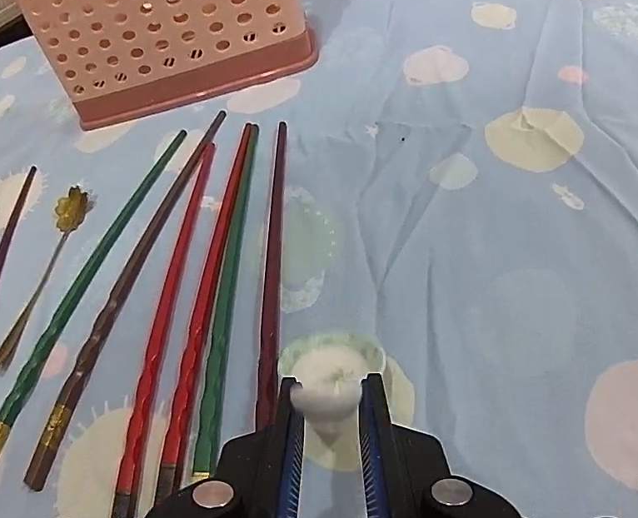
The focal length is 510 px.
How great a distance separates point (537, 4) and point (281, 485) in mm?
377

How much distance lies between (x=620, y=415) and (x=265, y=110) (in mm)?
253

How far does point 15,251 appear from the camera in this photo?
279 mm

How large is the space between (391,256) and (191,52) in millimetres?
203

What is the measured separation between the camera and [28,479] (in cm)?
17.7

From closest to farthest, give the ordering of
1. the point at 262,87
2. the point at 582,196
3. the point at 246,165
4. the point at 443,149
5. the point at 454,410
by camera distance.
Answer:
the point at 454,410 → the point at 582,196 → the point at 443,149 → the point at 246,165 → the point at 262,87

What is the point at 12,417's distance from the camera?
0.660 ft

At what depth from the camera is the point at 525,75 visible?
27.7 centimetres

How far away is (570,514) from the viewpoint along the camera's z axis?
0.136 m

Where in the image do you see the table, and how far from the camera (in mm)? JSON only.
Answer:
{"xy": [580, 250], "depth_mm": 192}

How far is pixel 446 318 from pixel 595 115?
14.9cm

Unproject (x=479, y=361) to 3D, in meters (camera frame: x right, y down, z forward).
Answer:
(0.058, 0.037, 0.178)

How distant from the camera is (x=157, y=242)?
253 millimetres

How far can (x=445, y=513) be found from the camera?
67 mm

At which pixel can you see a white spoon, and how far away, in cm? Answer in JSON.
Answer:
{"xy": [326, 387], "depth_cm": 13.6}

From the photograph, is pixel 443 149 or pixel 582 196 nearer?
pixel 582 196

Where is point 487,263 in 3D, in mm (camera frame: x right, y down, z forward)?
(68, 2, 201)

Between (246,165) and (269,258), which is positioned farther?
(246,165)

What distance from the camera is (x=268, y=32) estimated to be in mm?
311
